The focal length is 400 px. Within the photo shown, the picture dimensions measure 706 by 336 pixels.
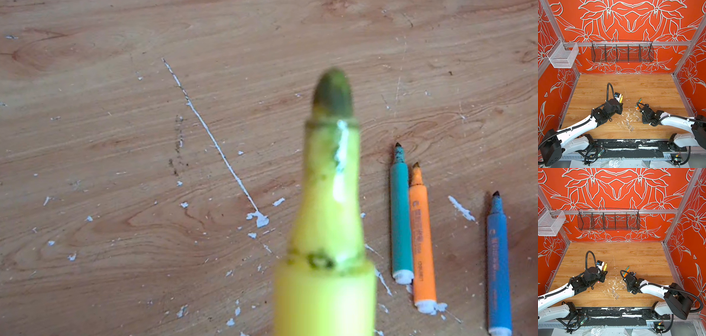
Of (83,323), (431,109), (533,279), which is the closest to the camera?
(83,323)

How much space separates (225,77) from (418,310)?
0.829 feet

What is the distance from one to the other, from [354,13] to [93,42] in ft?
0.885

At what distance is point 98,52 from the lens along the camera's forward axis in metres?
0.380

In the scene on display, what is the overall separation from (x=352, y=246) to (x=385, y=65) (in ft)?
1.296

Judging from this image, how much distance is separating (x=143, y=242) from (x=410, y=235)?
197 millimetres

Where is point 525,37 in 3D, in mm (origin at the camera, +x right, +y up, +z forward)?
(316, 150, 474)

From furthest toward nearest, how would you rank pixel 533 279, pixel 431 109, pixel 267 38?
pixel 267 38, pixel 431 109, pixel 533 279

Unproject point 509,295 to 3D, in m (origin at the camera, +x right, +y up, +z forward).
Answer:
(0.181, -0.089, 0.276)

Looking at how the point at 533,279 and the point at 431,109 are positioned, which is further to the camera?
the point at 431,109

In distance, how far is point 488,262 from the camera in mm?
296

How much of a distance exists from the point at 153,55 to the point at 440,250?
11.78 inches

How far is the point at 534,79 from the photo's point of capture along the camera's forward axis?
43.3 centimetres

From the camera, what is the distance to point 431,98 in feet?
1.300

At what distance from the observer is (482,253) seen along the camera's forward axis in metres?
0.307

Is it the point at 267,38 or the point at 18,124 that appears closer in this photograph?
the point at 18,124

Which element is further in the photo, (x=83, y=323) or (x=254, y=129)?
(x=254, y=129)

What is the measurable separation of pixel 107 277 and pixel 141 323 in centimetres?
3.9

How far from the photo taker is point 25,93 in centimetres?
34.7

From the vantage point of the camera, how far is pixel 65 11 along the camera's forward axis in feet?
1.324

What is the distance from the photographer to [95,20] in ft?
1.317

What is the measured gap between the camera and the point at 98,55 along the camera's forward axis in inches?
14.91

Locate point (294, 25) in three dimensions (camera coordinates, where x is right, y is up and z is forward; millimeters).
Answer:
(29, 139, 432)
